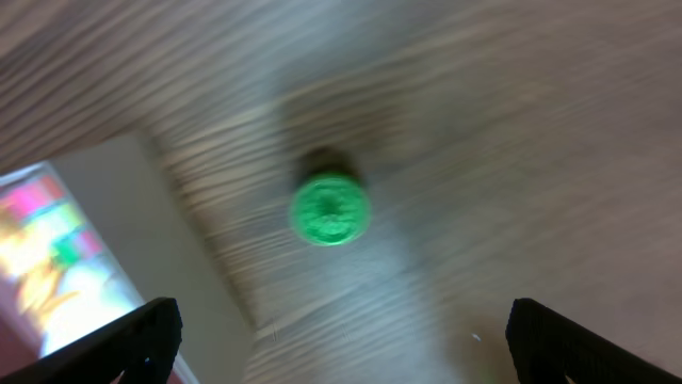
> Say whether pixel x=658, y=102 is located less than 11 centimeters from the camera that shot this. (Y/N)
N
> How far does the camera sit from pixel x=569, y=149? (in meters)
0.25 meters
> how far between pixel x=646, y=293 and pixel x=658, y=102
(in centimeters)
17 centimeters
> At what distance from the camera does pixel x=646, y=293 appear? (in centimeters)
30 centimeters
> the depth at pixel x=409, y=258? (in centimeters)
28 centimeters
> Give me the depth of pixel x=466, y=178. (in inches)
10 inches
